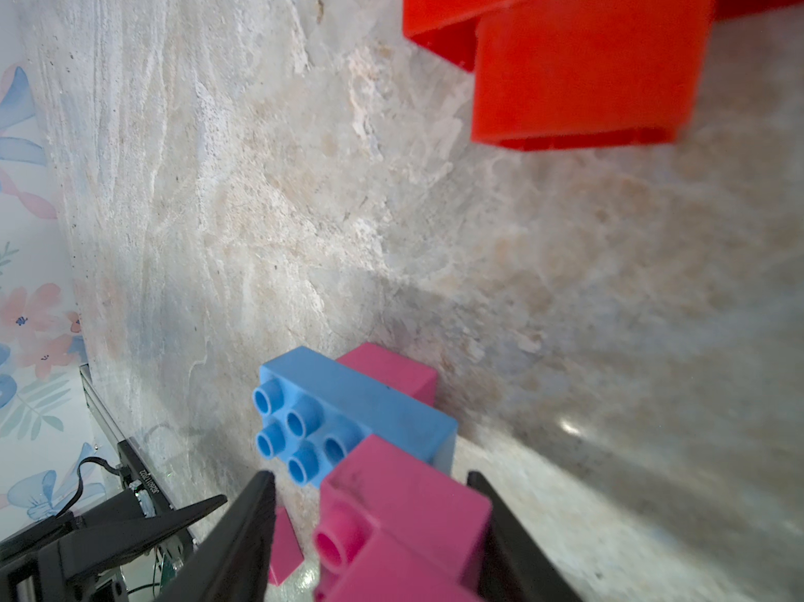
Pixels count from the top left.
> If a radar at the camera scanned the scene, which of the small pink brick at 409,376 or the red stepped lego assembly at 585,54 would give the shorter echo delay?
The red stepped lego assembly
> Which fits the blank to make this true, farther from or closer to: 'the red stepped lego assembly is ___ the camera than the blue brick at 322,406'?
Closer to
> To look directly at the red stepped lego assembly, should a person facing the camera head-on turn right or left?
Left
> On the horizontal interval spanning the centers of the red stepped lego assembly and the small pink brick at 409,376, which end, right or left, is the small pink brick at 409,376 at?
Left
